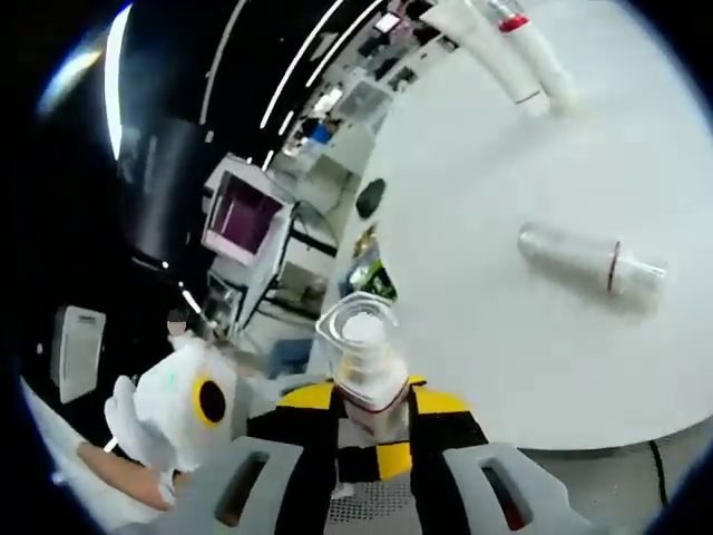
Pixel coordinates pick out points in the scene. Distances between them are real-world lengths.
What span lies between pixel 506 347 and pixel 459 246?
12.5 cm

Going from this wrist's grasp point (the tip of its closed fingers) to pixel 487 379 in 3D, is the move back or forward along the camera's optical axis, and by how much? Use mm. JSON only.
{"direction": "forward", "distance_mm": 33}

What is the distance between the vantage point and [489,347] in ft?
0.567

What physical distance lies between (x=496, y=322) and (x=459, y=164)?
241 mm

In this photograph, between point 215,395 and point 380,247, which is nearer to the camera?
point 215,395

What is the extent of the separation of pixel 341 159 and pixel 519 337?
9.517ft

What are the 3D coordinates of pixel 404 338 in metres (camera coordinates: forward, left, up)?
(0.259, -0.038, -0.067)

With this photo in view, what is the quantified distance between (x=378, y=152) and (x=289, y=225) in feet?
1.157

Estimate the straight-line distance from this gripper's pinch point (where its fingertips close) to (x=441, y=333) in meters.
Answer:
0.109

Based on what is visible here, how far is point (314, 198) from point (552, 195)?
3596 mm

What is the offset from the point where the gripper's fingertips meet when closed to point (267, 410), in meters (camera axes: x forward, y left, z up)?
(0.000, 0.080, -0.032)

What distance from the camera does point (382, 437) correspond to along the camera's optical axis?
0.354 ft

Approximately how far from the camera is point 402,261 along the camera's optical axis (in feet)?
1.062

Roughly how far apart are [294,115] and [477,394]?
488.6 cm

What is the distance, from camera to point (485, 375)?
0.165 metres

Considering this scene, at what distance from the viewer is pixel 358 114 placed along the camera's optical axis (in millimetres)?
1672

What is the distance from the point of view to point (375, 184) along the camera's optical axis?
48.8cm

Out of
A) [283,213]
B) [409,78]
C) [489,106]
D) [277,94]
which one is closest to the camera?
[489,106]

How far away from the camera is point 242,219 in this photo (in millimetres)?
641

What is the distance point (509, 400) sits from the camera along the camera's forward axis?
137 mm

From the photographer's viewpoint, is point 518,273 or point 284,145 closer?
point 518,273

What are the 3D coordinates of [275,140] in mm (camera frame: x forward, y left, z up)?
(3704, 1843, 2644)

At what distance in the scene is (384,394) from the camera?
3.66 inches

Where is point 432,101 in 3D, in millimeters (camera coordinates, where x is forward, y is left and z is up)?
(495, -166, 481)

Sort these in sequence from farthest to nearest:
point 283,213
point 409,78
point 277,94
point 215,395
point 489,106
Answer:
point 277,94 → point 409,78 → point 283,213 → point 489,106 → point 215,395

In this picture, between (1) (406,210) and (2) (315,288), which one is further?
(2) (315,288)

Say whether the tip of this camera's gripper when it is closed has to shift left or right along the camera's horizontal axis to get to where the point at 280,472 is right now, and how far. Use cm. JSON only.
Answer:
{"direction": "left", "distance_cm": 3.5}
